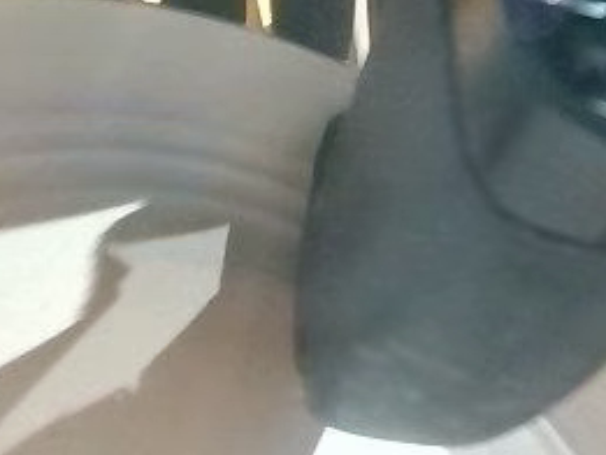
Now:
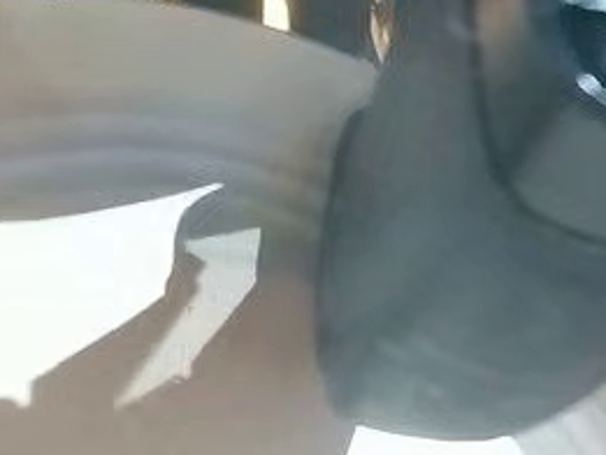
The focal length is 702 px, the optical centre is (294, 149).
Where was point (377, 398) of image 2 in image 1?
moved
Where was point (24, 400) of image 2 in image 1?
out of view
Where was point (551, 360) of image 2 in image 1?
moved
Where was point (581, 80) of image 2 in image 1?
moved
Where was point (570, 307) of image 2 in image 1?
moved
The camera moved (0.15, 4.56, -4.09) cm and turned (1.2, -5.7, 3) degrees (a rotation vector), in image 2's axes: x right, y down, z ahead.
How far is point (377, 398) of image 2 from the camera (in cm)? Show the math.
Match in image 1: it moved, so can't triangulate
Depth by eye ≈ 10.3 cm
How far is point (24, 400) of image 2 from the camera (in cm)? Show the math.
Match in image 1: out of view, so can't triangulate
Depth by eye ≈ 12.0 cm
